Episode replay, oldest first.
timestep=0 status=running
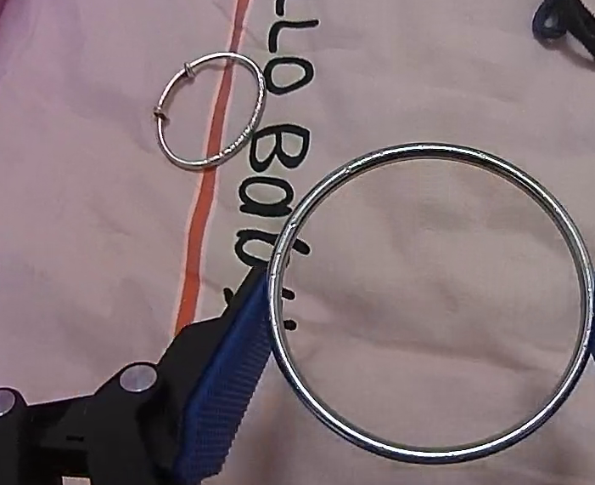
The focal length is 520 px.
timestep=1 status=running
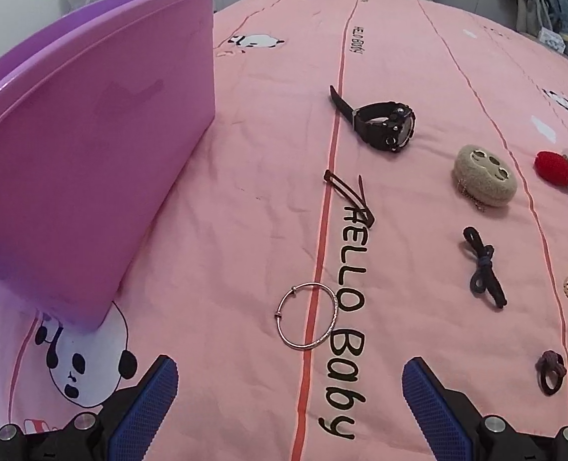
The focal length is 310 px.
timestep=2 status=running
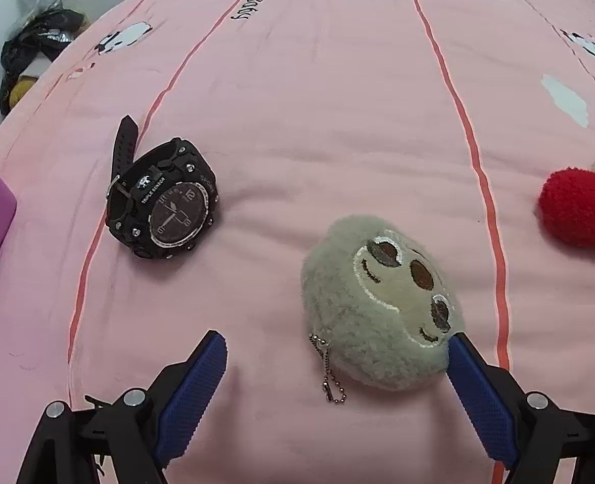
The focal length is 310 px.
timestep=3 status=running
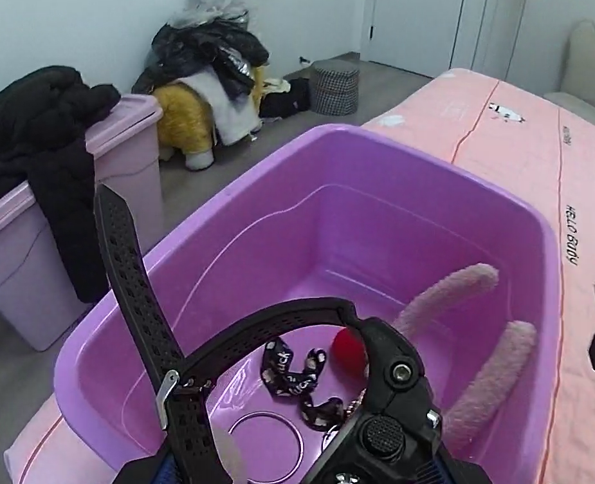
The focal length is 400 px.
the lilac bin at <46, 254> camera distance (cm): 82.6
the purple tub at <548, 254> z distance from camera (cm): 28.5
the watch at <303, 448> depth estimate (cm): 32.6
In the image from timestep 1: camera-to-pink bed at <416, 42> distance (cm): 57.8
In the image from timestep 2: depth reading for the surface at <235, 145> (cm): 20.0
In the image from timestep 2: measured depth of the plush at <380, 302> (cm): 10.5
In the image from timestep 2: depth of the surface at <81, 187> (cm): 20.4
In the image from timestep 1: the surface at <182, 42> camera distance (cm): 21.5
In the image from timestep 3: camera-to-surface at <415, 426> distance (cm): 7.1
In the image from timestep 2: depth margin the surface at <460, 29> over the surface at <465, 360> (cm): 17.3
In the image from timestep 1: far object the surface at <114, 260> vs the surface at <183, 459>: surface at <114, 260>
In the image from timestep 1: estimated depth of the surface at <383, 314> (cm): 21.5
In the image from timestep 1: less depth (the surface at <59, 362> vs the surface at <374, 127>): surface at <59, 362>
